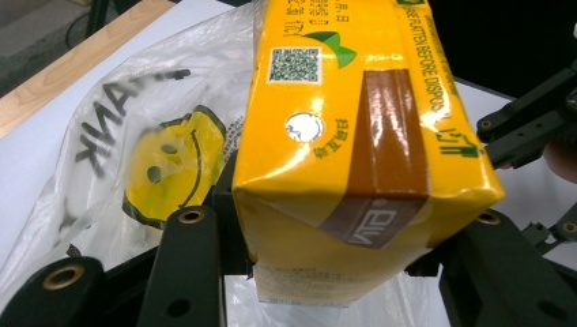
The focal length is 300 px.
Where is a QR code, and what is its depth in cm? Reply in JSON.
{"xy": [295, 61], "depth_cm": 6.6}
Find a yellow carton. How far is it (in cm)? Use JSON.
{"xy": [365, 179], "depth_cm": 5.2}
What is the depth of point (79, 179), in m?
0.20
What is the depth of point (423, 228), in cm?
6.1
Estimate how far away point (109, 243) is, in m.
0.19
